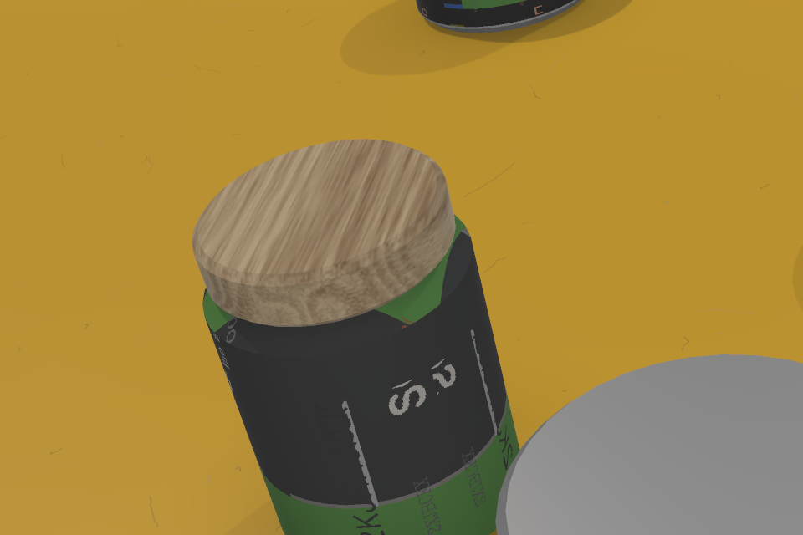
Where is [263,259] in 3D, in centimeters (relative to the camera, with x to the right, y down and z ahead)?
(-3.1, -0.2, 32.6)

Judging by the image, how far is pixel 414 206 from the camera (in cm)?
33.1

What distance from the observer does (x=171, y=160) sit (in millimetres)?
599

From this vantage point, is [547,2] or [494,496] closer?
[494,496]

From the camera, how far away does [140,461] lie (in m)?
0.436

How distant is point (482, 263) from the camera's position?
484 mm

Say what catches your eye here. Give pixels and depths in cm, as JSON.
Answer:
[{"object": "jar", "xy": [358, 342], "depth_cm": 32.5}]

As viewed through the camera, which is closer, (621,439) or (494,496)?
(621,439)

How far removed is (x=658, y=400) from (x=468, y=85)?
1.206 feet

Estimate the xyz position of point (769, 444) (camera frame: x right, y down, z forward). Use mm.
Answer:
(58, 28, 228)

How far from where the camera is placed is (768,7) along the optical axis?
1.954 feet

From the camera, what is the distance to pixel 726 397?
0.786 feet

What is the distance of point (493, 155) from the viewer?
0.544 meters

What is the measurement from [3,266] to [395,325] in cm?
27.6

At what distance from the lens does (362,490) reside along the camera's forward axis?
34.8 centimetres

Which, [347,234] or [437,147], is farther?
[437,147]

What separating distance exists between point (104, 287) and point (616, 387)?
315 millimetres

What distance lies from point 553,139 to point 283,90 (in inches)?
5.66
